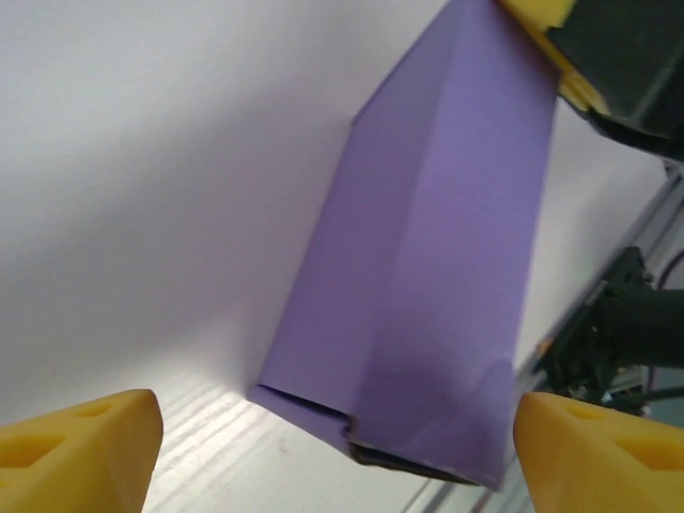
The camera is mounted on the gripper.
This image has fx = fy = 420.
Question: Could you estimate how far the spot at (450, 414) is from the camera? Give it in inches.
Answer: 3.8 inches

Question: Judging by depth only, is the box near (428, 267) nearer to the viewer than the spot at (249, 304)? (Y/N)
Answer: Y

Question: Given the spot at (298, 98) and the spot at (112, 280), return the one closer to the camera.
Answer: the spot at (112, 280)

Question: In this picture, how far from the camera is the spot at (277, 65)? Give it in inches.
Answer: 8.0 inches

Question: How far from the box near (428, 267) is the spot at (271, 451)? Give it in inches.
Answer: 4.7 inches

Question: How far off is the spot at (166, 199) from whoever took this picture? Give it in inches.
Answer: 6.4 inches

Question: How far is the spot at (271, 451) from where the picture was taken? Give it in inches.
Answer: 6.9 inches

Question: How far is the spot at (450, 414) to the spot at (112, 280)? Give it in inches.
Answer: 4.8 inches

